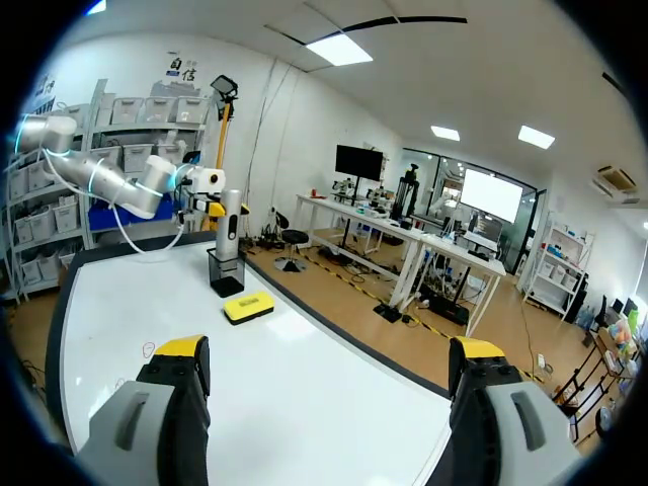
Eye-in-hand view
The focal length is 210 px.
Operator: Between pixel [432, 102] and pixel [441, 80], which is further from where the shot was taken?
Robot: Pixel [432, 102].
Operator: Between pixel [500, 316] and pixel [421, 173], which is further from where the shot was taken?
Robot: Pixel [421, 173].
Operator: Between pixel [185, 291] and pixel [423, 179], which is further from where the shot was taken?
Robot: Pixel [423, 179].
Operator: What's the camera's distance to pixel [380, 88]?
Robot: About 265 cm.
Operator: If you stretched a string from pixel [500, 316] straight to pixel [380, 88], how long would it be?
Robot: About 378 cm.
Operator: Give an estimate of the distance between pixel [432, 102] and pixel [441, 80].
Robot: About 78 cm.
